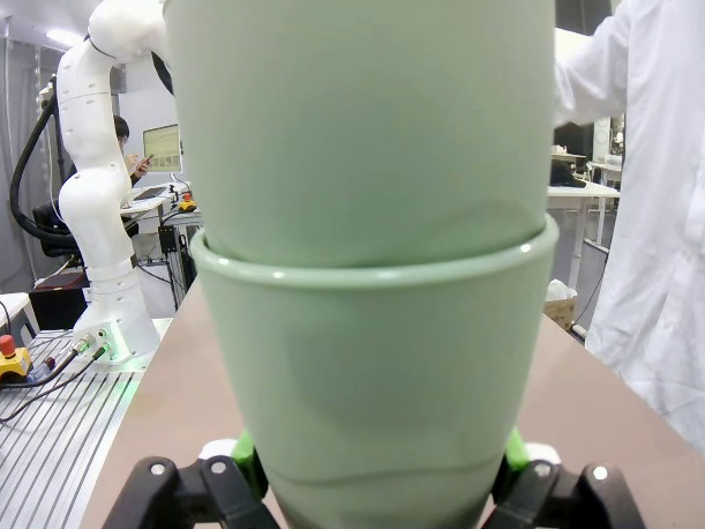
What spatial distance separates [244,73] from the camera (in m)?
0.05

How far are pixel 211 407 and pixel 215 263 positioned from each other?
43.0cm

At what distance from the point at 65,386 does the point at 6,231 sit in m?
4.10

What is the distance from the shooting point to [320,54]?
51 mm

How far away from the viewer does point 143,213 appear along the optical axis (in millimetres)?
2152

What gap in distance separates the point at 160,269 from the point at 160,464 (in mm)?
2515

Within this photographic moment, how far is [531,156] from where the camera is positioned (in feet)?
0.20

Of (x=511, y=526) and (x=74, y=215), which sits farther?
(x=74, y=215)

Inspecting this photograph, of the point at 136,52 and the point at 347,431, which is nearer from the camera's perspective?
the point at 347,431

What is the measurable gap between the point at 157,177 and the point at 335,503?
3.42 m

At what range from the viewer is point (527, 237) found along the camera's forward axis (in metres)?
0.07

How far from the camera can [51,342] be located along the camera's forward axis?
83.1 centimetres

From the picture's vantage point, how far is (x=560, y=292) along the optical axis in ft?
7.37

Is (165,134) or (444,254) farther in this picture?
(165,134)

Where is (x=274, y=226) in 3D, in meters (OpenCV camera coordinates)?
(-0.012, -0.006, 0.064)

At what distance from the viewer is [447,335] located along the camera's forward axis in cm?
6.6

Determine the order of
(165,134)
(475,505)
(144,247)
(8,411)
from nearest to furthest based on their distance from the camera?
(475,505)
(8,411)
(144,247)
(165,134)

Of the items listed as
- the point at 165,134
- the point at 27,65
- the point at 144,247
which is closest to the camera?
the point at 144,247

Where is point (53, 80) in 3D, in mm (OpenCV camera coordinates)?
(-1760, -1105, 1828)

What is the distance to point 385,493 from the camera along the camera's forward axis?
82mm

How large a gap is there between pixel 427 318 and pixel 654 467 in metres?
0.41

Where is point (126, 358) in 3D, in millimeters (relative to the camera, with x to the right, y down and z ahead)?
(-472, 193, 762)

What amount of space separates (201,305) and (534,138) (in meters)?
0.73
